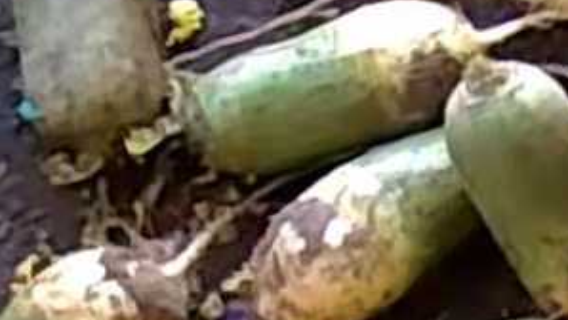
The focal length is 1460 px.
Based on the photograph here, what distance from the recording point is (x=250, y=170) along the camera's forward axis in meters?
0.718

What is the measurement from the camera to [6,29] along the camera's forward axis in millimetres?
780

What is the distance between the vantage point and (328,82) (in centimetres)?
69.7

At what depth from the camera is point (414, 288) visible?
702mm

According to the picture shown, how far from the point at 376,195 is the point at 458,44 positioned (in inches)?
3.39

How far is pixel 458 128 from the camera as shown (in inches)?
24.54

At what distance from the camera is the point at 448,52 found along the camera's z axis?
0.691 metres

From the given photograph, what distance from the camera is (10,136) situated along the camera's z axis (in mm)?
754

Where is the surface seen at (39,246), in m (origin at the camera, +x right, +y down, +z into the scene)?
(-0.120, 0.043, 0.729)

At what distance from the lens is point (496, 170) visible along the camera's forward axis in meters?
0.629

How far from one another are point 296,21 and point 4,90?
0.508 feet

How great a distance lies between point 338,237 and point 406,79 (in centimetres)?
8.6

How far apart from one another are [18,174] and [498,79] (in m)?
0.259

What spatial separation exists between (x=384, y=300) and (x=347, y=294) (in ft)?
0.058

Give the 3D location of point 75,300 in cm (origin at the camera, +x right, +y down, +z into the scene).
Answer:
(-9.0, 6.1, 64.4)

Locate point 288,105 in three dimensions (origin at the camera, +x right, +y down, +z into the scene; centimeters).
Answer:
(0.2, -2.6, 70.0)

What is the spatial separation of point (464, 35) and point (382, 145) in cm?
6.6

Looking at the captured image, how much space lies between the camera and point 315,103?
0.699 metres
